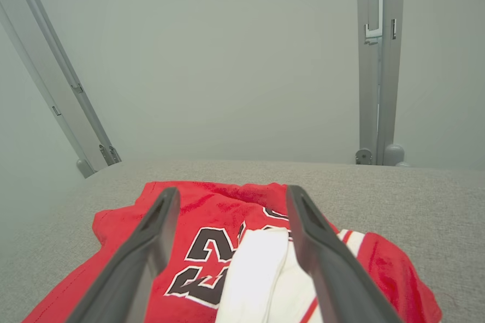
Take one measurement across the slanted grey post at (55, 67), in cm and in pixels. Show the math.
Actual span ≈ 13.9 cm
Edge pixels: (33, 79), (69, 61)
Apparent span = √((69 − 33)² + (79 − 61)²) = 40 px
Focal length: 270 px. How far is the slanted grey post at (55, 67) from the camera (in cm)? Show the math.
Distance from the camera = focal length × actual span ÷ apparent span = 270 × 13.9 ÷ 40 = 93.8 cm
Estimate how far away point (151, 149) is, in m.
1.039
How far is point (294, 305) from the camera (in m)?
0.171
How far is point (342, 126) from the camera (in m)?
0.630
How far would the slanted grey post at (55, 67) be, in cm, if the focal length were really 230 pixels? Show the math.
Distance from the camera = focal length × actual span ÷ apparent span = 230 × 13.9 ÷ 40 = 79.9 cm
